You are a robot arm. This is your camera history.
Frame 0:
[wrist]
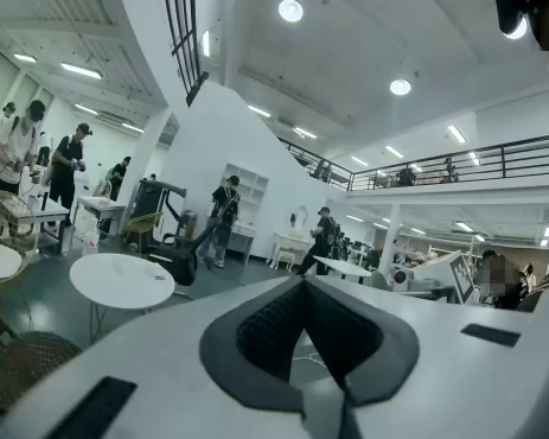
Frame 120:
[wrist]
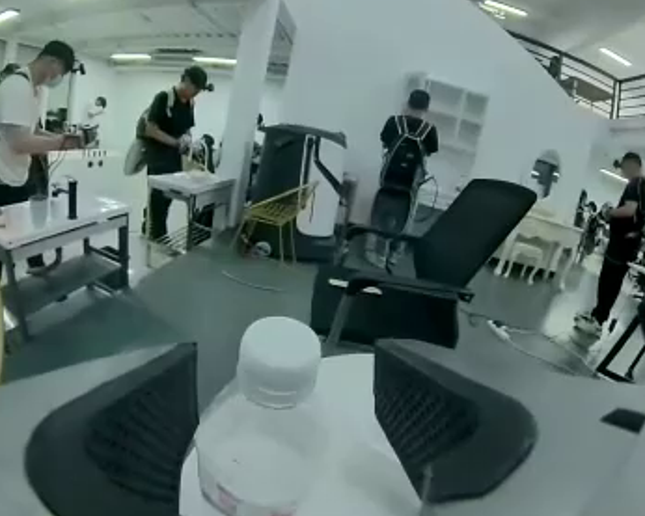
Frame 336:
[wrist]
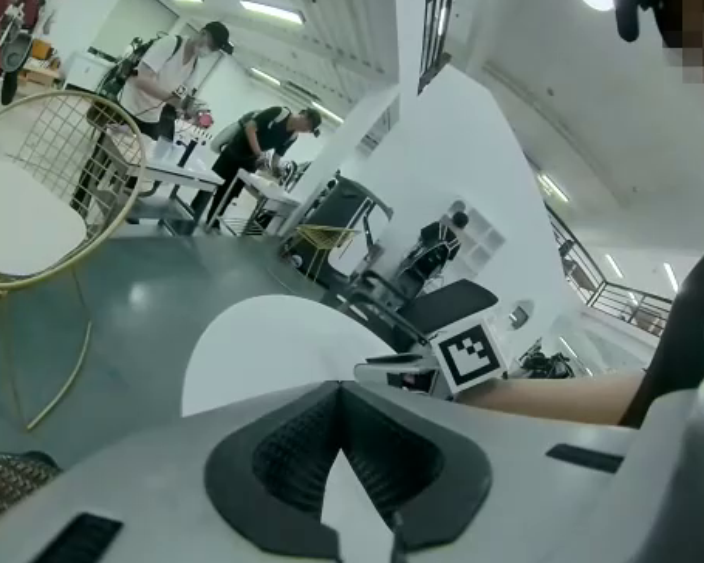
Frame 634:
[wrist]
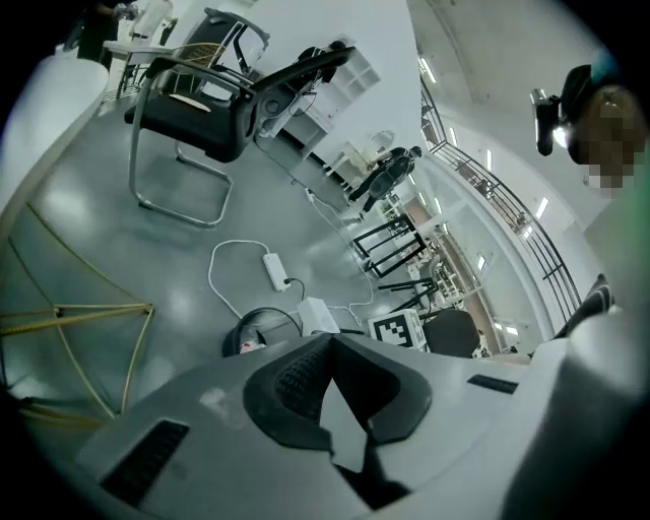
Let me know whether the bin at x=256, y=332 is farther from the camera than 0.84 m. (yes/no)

No

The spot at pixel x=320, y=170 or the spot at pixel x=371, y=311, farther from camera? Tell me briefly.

Farther: the spot at pixel x=320, y=170

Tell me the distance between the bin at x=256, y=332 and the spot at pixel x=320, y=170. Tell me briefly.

Somewhere around 2.96 m.

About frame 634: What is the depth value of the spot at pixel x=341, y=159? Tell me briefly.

Approximately 2.60 m.

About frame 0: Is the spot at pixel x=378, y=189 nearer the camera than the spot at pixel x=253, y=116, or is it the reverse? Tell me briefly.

The spot at pixel x=253, y=116, by the look of it.

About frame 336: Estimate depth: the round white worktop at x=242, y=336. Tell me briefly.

0.30 m.

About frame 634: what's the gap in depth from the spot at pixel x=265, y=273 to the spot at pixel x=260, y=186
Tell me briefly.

0.35 m, approximately.

